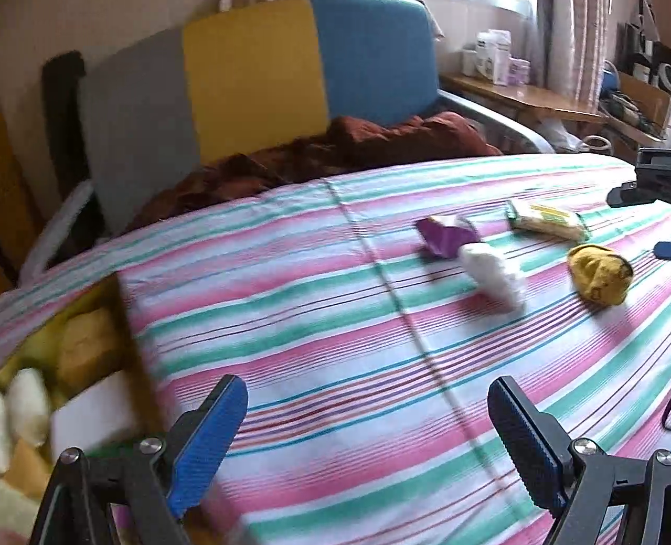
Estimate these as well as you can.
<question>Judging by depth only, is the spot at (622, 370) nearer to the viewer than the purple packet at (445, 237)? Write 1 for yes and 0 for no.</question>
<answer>1</answer>
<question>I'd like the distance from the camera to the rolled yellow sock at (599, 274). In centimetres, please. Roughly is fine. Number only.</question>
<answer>22</answer>
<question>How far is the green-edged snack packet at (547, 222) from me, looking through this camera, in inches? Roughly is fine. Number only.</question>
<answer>12</answer>
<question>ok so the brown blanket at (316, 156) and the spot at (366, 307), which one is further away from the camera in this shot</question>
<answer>brown blanket at (316, 156)</answer>
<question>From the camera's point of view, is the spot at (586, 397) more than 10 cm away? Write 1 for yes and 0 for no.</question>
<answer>1</answer>
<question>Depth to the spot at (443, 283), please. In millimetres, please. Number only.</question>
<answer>273</answer>
